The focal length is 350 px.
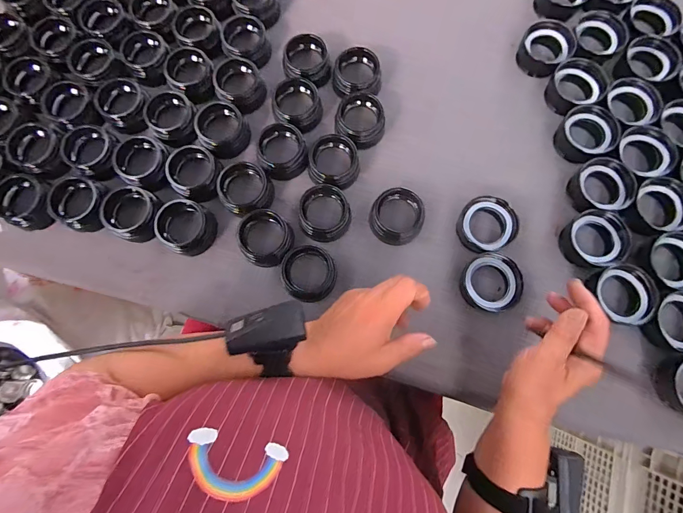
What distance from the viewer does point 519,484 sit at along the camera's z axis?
325mm

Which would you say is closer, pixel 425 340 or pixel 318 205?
pixel 425 340

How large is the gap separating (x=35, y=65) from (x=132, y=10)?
150 mm

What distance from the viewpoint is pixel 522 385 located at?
1.048ft

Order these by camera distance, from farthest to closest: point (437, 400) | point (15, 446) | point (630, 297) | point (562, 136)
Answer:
point (437, 400) > point (562, 136) > point (630, 297) > point (15, 446)

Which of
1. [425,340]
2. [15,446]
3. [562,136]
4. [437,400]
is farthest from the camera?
[437,400]

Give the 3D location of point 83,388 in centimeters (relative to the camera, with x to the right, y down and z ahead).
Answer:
(-20.5, 10.4, 27.7)

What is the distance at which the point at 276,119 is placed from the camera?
1.563 ft

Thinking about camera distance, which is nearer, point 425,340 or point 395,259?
point 425,340

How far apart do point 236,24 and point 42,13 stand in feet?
0.951

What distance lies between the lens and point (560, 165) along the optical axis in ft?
1.549

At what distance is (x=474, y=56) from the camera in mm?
502

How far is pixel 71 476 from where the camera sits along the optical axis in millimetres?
196

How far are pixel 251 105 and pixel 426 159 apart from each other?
0.249 metres

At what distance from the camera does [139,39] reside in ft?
1.542

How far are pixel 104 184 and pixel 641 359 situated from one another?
696mm

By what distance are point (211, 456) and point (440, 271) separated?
0.315m

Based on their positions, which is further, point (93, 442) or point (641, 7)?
point (641, 7)

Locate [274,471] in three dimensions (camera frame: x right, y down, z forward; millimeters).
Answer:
(-43, 139, 226)

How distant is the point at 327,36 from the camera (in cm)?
49.8

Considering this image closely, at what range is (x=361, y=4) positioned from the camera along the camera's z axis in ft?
1.719

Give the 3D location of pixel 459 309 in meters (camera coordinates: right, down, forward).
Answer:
(0.144, 0.065, 0.425)

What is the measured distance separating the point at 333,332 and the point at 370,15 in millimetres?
472
